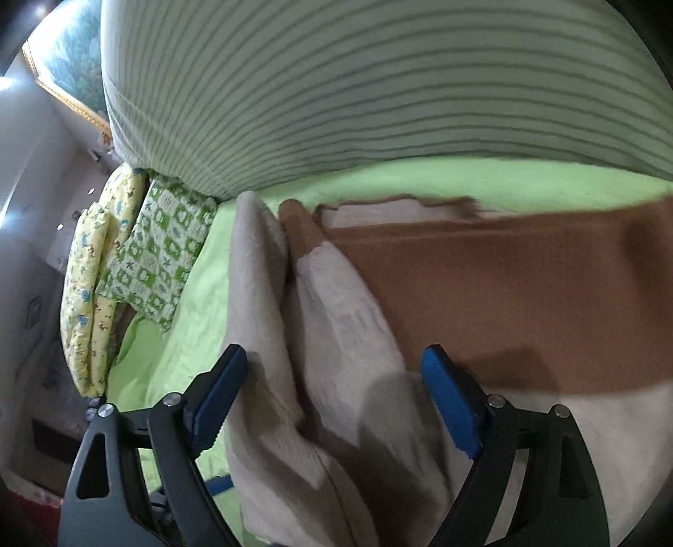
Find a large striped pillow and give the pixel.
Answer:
(379, 83)

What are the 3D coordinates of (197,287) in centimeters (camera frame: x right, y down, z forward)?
(-24.1, 1.2, 41.1)

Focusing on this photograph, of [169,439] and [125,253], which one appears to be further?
[125,253]

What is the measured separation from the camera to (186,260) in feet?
1.386

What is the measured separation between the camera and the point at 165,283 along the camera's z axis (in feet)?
1.427

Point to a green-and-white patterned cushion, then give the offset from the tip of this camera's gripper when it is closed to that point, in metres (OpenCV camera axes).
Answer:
(167, 252), offset (-0.317, -0.089, 0.284)

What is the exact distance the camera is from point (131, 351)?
449 mm

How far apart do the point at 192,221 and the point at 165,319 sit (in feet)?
0.734

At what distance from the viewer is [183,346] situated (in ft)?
1.347

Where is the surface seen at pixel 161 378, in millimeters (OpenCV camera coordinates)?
(-365, 205, 428)

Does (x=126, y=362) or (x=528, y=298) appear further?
(x=126, y=362)

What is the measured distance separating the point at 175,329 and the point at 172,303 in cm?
5.7

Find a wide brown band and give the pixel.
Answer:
(505,286)

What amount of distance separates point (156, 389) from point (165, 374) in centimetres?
5.1

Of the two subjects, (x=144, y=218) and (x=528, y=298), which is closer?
(x=528, y=298)

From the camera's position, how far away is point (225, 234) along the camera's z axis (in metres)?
0.368

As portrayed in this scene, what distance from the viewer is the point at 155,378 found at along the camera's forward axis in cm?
44.0

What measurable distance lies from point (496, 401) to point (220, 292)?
1.153 ft

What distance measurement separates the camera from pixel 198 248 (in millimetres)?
416

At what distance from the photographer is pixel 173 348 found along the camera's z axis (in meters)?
0.438
